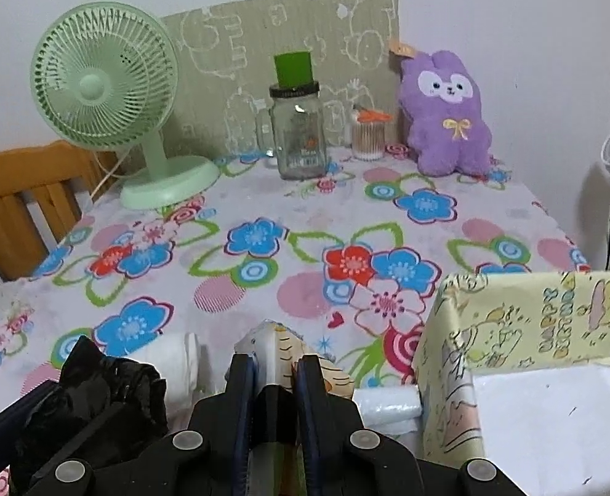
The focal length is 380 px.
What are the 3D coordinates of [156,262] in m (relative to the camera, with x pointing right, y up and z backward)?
(-0.176, -0.016, -0.425)

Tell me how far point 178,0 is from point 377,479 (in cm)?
69.7

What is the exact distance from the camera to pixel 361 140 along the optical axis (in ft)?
1.949

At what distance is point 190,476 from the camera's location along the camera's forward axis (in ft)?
0.216

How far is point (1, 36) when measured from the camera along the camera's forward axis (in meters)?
0.506

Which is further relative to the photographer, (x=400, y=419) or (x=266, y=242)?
(x=266, y=242)

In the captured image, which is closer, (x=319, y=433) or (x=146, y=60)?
(x=319, y=433)

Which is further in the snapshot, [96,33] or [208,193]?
[208,193]

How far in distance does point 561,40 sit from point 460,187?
1.363 feet

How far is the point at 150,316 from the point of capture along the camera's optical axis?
0.348m

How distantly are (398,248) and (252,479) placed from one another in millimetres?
339

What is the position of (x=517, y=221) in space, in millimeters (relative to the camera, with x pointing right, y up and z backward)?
(269, 36, -426)

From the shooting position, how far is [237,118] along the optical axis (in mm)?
654

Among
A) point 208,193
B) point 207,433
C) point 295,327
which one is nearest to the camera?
point 207,433

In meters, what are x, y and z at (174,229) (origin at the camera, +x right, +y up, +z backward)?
(-0.172, 0.025, -0.482)

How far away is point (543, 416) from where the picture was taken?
0.210 meters

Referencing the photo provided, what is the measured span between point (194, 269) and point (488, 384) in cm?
31.3

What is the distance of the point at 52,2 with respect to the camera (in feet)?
1.604

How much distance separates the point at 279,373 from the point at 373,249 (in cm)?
30.6

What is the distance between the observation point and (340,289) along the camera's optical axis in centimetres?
35.5

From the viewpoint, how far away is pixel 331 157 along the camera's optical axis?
0.630 m

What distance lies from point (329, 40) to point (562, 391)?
23.30 inches

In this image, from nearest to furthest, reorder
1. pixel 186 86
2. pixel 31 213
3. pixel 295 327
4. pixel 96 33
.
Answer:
pixel 295 327, pixel 96 33, pixel 186 86, pixel 31 213
